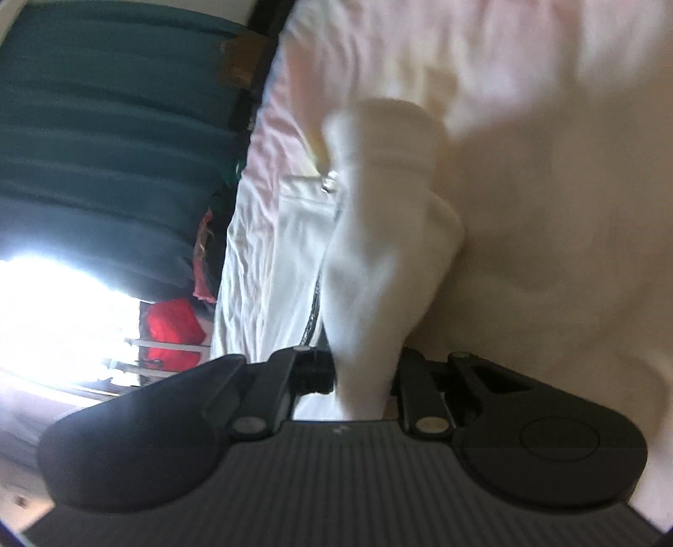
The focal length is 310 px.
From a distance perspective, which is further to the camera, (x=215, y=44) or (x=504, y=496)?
(x=215, y=44)

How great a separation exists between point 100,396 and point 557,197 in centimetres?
224.5

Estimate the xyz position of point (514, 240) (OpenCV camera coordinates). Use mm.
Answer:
(73, -9, 118)

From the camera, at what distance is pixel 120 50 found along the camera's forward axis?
3.393ft

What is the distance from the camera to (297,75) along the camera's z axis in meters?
0.367

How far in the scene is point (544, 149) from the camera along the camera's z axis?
10.7 centimetres

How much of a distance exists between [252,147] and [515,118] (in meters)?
0.495

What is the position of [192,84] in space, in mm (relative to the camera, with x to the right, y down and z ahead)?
(-763, -907, 1279)

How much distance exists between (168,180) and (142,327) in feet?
2.306

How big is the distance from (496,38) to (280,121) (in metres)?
0.331

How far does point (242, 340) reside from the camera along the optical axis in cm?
42.6

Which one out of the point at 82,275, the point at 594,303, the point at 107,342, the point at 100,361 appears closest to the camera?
the point at 594,303

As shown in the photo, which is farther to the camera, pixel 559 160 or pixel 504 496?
pixel 559 160

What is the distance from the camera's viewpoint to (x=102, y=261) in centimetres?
120.1

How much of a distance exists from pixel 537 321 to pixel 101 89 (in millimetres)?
1833

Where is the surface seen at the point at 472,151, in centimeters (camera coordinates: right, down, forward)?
(6.8, -5.8, 14.6)

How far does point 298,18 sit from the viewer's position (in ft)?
1.493

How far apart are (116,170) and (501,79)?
161.6 cm

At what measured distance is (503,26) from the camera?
120 mm

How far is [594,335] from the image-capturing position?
0.081 metres

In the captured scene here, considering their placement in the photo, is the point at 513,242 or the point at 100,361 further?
the point at 100,361

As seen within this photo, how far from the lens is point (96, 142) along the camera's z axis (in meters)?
1.093

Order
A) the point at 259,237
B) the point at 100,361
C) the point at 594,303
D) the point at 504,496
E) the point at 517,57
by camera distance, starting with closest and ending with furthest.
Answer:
the point at 504,496 → the point at 594,303 → the point at 517,57 → the point at 259,237 → the point at 100,361
